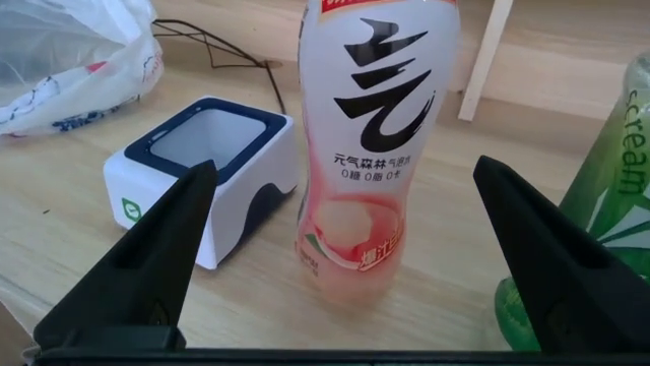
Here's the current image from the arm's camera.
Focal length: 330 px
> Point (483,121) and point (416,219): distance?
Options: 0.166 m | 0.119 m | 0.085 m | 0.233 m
0.233 m
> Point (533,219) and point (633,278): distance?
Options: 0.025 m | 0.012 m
0.025 m
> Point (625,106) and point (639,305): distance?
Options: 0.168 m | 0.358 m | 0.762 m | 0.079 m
0.079 m
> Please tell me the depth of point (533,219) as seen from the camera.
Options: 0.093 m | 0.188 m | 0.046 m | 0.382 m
0.093 m
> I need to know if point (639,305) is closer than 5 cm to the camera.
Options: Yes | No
No
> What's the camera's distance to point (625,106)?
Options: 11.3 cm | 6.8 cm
11.3 cm
